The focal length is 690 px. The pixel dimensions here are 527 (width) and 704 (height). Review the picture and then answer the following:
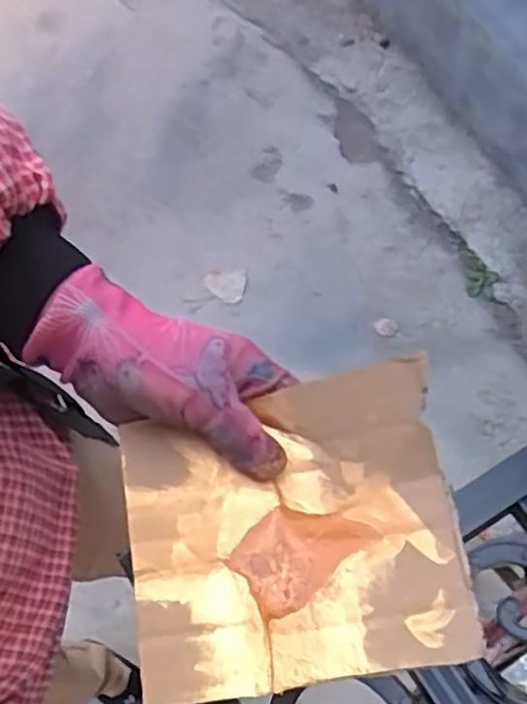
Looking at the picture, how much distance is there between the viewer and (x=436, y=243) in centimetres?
151.6

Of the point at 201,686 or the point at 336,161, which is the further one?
the point at 336,161

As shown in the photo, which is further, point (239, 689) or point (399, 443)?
point (399, 443)

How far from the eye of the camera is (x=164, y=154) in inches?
64.87

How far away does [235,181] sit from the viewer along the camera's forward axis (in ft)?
5.295

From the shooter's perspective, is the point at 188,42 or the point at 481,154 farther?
the point at 188,42

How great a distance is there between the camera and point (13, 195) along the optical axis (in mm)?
317

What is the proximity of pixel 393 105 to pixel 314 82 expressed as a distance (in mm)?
200

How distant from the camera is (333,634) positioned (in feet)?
0.986

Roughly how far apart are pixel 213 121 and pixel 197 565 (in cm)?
152.7

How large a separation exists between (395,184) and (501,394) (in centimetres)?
55.8

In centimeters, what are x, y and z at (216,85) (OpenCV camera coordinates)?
(-10.8, -62.2, 174.5)

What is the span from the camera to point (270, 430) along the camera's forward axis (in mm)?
341

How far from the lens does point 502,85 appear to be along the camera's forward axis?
1.500 meters

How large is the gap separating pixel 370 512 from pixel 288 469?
4.5 cm

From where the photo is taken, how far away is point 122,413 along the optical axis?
1.092 ft

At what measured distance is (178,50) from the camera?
178.1 cm

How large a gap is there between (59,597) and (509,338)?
1.187 meters

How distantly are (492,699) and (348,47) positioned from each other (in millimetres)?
1657

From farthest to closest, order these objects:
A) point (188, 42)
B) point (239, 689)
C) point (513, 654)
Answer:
point (188, 42), point (513, 654), point (239, 689)

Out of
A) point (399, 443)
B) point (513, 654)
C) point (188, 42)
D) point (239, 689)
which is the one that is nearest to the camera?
point (239, 689)

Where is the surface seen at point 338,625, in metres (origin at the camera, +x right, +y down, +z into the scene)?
(0.035, 0.126, 0.303)

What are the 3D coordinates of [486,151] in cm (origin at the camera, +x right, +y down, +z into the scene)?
(49.8, -43.6, 158.8)
